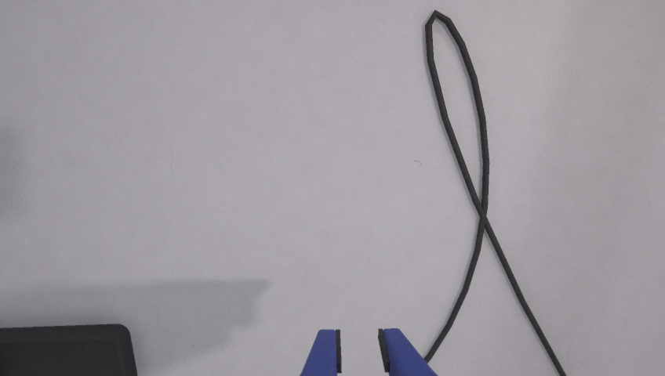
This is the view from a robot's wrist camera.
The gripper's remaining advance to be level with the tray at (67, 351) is 3.5 in.
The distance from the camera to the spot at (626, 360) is 10.3 in.
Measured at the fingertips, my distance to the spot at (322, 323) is 4.1 in.
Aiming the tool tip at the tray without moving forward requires 6.9 in left and 2.7 in down.
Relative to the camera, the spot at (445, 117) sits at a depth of 8.7 in.
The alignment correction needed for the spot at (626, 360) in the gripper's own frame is 7.1 in right and 3.1 in down.
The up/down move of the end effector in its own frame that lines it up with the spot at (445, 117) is 3.0 in up.
